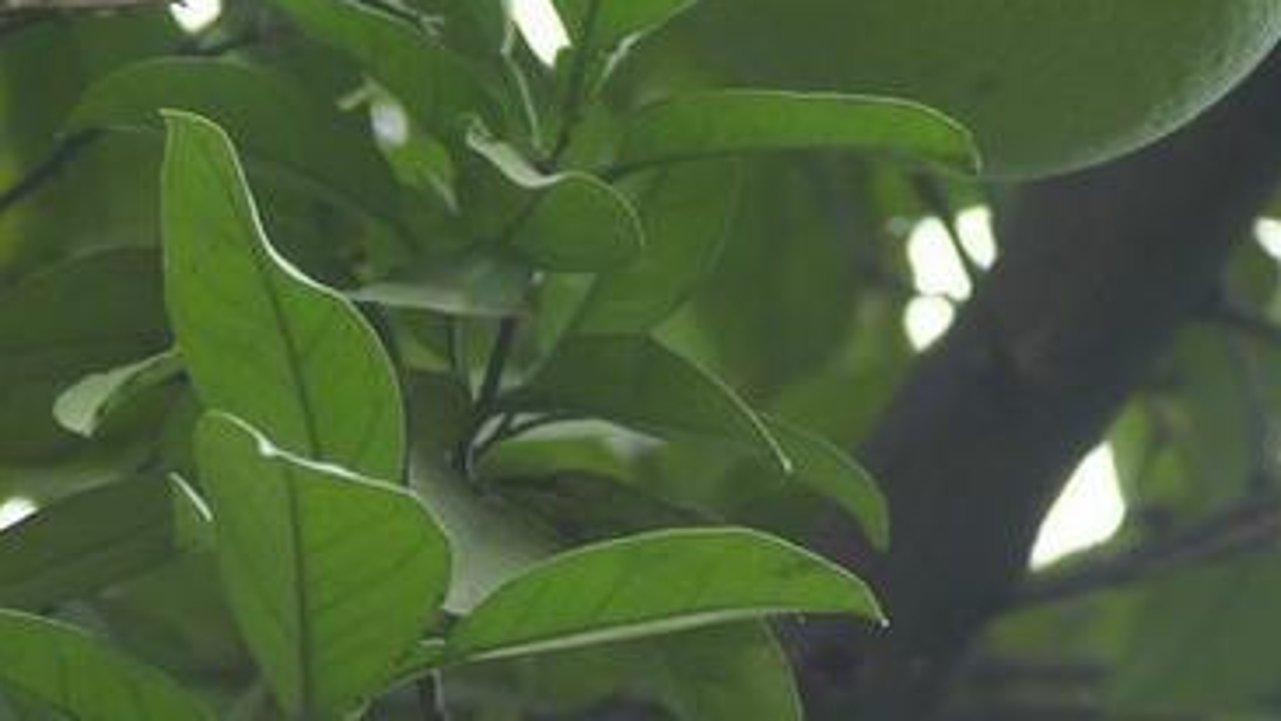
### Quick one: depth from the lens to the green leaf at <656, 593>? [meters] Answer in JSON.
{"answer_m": 1.065}

